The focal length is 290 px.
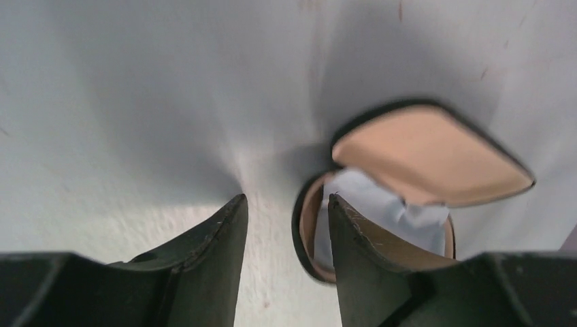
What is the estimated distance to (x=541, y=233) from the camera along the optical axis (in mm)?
395

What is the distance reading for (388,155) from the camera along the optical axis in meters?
0.170

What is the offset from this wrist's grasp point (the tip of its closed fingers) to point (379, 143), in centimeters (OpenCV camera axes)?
(5.1, -2.9, 1.2)

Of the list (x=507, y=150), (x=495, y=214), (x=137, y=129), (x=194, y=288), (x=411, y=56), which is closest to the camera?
(x=194, y=288)

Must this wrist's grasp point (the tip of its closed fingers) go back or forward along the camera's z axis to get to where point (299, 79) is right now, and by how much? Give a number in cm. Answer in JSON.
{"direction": "back", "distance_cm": 2.1}

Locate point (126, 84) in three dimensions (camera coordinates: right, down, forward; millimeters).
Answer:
(-57, -28, 101)

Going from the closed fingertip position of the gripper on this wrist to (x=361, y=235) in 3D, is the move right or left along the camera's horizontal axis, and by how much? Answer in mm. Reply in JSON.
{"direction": "right", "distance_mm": 23}

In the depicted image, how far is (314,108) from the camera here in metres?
0.140

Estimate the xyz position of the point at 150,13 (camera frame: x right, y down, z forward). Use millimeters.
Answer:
(-45, -49, 94)

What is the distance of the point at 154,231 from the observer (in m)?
0.135

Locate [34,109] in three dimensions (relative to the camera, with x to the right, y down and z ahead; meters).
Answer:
(-0.083, -0.018, 0.093)

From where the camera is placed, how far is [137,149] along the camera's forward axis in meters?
0.114

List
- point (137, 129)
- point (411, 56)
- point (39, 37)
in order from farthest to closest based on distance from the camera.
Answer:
point (411, 56)
point (137, 129)
point (39, 37)

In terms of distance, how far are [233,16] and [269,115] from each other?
0.139 feet

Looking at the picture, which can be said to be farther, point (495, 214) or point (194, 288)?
point (495, 214)

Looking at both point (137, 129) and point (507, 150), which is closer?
point (137, 129)

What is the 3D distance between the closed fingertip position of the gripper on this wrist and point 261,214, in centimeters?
1.9

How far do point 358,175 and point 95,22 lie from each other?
0.448ft

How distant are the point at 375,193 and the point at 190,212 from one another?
0.353 ft

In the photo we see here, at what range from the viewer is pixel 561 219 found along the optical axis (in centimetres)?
40.4

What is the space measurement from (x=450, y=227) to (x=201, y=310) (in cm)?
21.5

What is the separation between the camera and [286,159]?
147mm

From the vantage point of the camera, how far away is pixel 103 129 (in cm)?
10.5

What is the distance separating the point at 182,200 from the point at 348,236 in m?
0.078

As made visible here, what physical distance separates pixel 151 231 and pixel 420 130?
0.491 ft

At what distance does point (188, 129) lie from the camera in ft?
0.388

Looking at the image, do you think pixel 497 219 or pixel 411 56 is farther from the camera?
pixel 497 219
